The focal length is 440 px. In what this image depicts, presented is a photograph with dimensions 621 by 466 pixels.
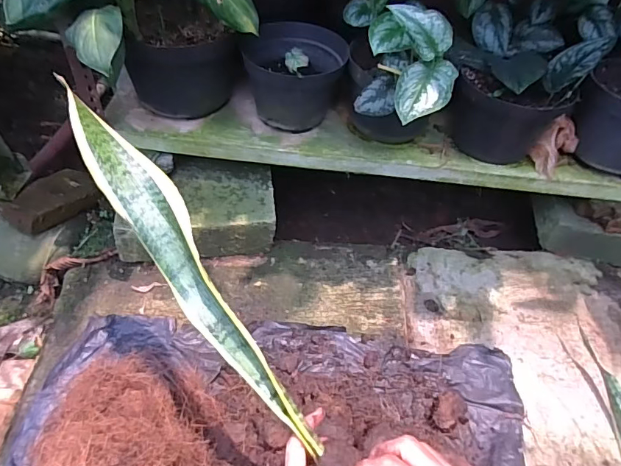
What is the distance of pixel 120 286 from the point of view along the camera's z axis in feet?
2.371

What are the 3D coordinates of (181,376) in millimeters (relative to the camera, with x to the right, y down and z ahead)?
(-178, 197, 615)

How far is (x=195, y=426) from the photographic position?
54.9 cm

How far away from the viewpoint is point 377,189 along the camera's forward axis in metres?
1.081

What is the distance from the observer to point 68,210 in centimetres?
78.2

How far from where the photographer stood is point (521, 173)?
74.7 cm

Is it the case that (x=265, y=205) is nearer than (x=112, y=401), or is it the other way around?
(x=112, y=401)

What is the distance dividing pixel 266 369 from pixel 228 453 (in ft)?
0.783

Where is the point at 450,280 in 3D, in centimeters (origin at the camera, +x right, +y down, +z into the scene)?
(24.2, 8.2, 78.6)

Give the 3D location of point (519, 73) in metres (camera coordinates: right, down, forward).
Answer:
(0.305, -0.235, 0.653)

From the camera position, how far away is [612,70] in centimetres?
75.8

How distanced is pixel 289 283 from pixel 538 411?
0.407 m

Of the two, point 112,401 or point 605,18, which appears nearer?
point 112,401

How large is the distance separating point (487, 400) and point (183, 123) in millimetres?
640

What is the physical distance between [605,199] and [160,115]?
30.65 inches

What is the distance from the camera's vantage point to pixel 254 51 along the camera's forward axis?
778 mm

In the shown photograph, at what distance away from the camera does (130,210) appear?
39.8 centimetres

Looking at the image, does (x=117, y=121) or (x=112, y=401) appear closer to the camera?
(x=112, y=401)

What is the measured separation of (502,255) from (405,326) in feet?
0.855

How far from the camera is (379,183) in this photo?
1100 mm

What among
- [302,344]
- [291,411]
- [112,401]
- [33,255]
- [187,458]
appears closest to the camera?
[291,411]

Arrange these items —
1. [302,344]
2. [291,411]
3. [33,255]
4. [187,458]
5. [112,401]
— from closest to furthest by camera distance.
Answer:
1. [291,411]
2. [187,458]
3. [112,401]
4. [302,344]
5. [33,255]

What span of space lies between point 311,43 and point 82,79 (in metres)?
0.380
